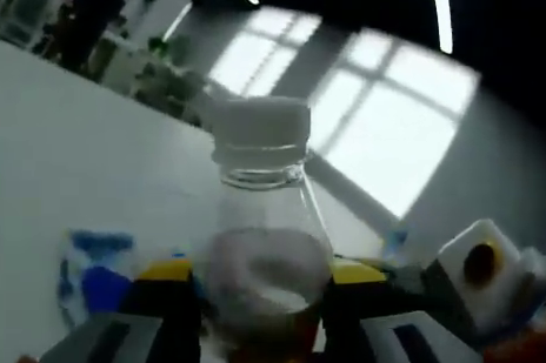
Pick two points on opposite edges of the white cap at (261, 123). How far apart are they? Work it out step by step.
Physical span ≈ 1.9 cm
Edge pixels: (261, 98), (261, 168)
Span in pixels = 168 - 98 = 70 px
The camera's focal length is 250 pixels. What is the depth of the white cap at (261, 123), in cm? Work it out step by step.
Distance = focal length × physical span / span in pixels = 250 × 1.9 / 70 = 6.8 cm
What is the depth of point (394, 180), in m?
2.21
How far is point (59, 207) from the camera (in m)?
0.28
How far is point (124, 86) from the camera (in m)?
2.69
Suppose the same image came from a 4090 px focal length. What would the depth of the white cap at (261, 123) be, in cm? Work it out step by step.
Distance = focal length × physical span / span in pixels = 4090 × 1.9 / 70 = 111.0 cm
